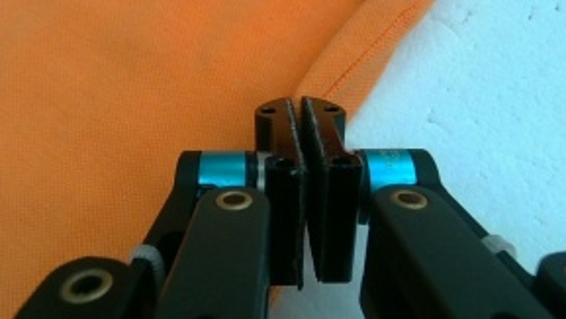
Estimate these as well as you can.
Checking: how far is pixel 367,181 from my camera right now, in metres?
0.086 metres.
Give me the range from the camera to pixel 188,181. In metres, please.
0.087 metres.
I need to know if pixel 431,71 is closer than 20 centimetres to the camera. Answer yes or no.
Yes.
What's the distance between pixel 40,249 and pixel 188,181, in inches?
1.9 inches.
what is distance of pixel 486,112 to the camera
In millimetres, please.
123 millimetres.
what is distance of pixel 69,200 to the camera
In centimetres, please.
10.8 centimetres.
